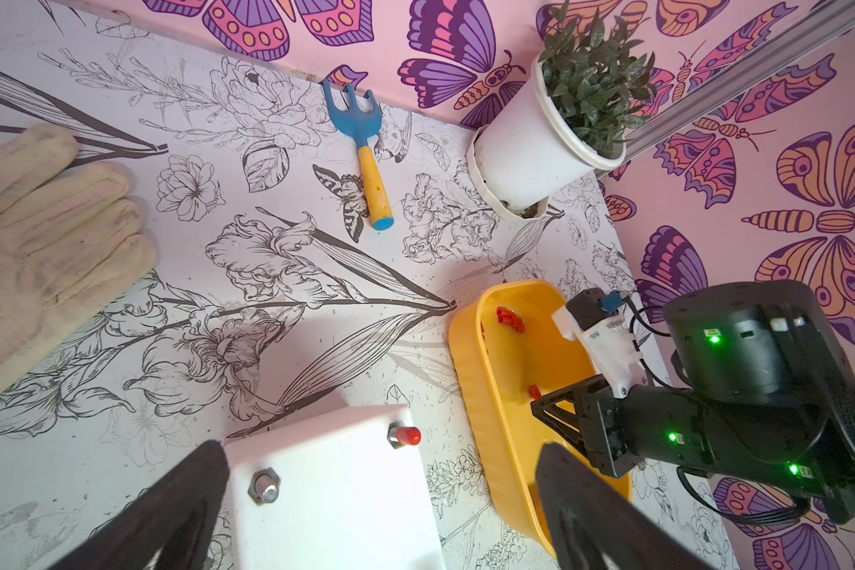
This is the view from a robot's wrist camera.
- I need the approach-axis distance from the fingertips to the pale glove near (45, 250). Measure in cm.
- about 15.0 cm
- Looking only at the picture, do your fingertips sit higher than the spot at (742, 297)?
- no
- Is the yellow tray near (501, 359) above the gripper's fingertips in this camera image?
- yes
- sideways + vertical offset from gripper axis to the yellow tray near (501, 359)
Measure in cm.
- right 14.9 cm, down 17.7 cm
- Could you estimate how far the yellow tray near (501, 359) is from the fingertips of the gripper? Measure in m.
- about 0.344 m
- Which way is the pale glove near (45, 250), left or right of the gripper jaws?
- left
